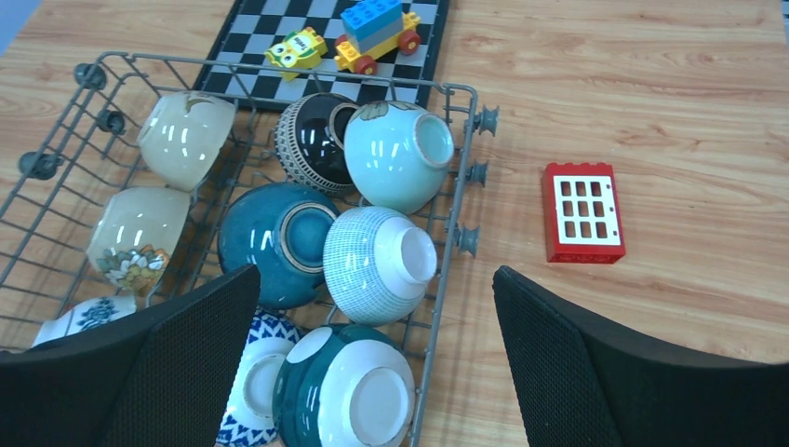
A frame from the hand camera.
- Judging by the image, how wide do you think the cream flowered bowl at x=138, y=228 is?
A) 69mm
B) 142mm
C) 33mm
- A
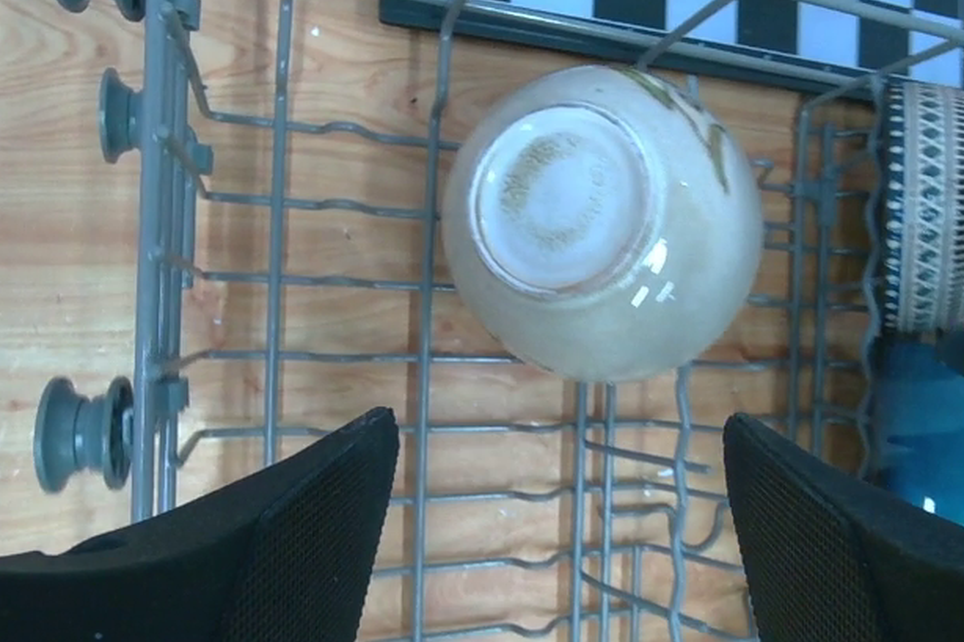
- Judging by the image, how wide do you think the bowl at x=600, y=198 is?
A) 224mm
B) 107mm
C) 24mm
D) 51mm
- B
